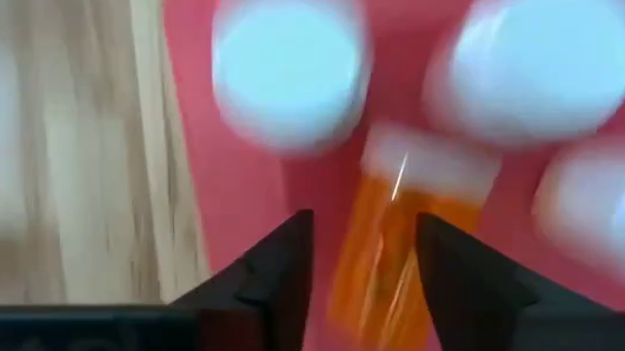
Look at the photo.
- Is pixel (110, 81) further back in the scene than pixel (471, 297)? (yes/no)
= Yes
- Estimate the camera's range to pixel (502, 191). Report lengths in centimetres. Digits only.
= 15.6
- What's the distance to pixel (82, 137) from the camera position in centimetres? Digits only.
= 17.5
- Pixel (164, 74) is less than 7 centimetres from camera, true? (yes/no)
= No
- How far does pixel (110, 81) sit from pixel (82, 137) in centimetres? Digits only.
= 2.8
